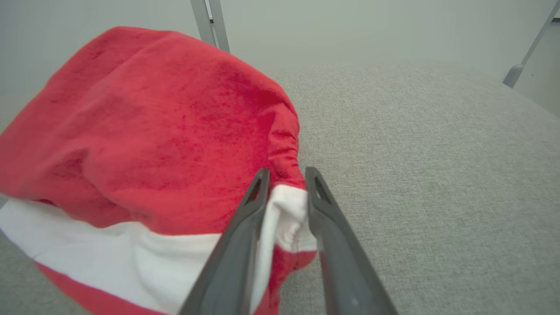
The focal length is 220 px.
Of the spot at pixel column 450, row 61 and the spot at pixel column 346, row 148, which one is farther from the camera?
the spot at pixel column 450, row 61
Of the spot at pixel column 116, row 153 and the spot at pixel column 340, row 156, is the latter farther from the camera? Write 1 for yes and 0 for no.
1
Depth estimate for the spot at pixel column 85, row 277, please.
4.7 in
